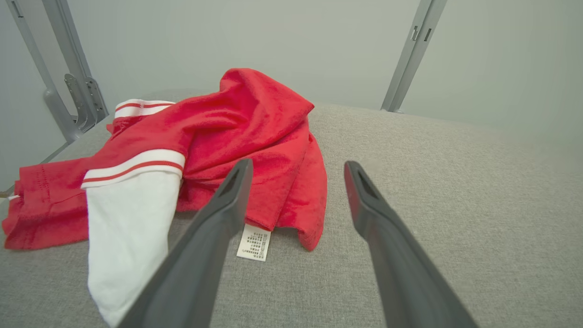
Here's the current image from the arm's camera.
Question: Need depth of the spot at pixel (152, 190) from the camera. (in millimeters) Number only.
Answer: 163

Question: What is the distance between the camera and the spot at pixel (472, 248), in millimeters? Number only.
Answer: 218

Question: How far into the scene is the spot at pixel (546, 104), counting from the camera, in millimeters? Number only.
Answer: 763

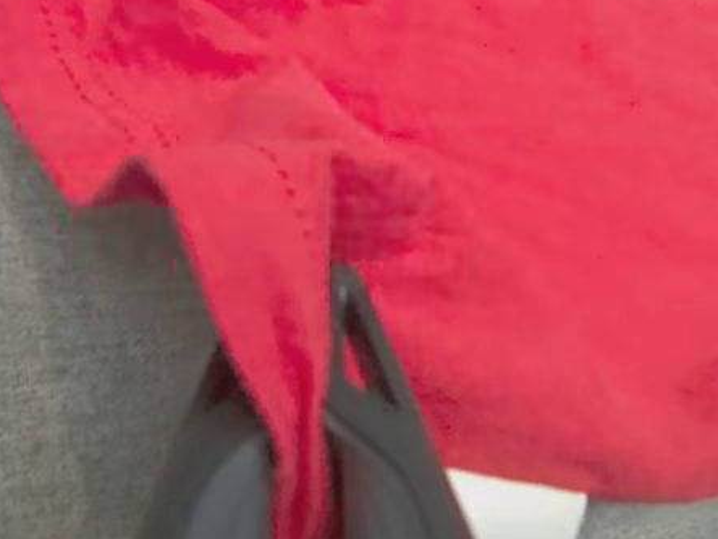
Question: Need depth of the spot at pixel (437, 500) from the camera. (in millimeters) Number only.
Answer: 73

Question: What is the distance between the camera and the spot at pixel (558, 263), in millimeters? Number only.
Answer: 165

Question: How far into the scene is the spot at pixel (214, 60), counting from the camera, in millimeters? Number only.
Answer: 134

